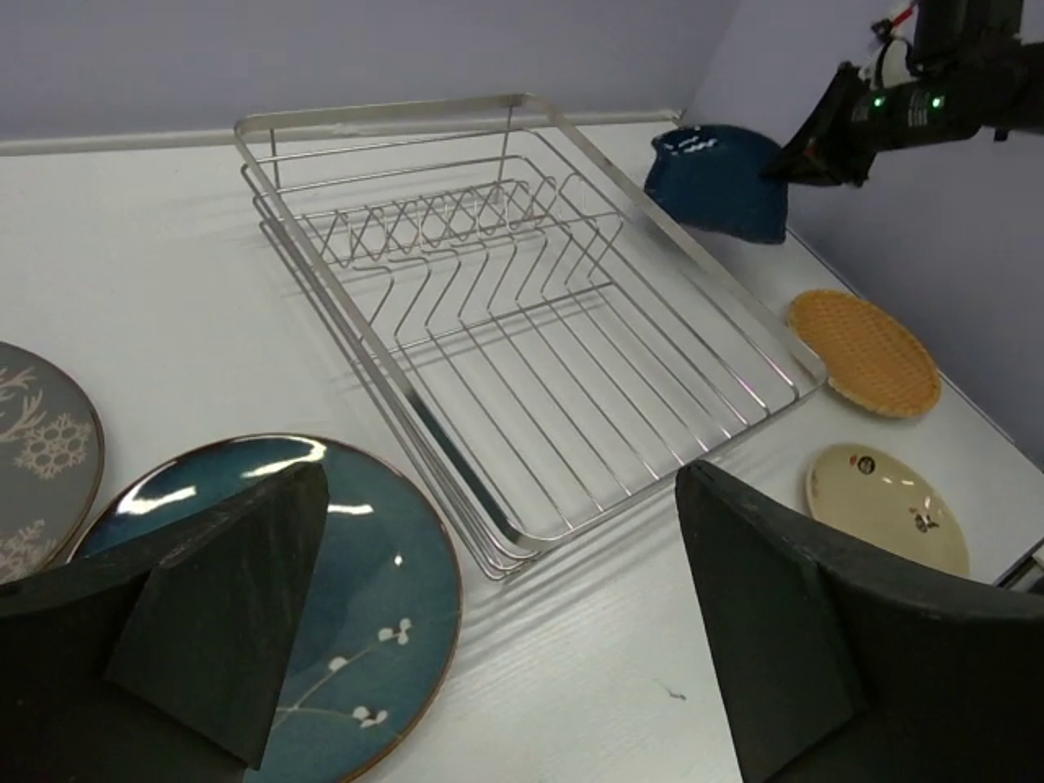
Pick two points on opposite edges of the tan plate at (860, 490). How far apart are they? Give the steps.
Real span ≈ 14.6 cm
Opposite edges: (811, 468), (963, 536)
Apparent span = √((963 − 811)² + (536 − 468)²) = 167 px
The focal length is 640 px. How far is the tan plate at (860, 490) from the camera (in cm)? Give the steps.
Distance from the camera = focal length × real span / apparent span = 640 × 14.6 / 167 = 56.0 cm
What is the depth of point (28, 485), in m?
0.368
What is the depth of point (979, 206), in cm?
71.7
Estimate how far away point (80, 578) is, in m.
0.080
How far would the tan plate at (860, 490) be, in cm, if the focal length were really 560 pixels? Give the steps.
Distance from the camera = focal length × real span / apparent span = 560 × 14.6 / 167 = 49.0 cm
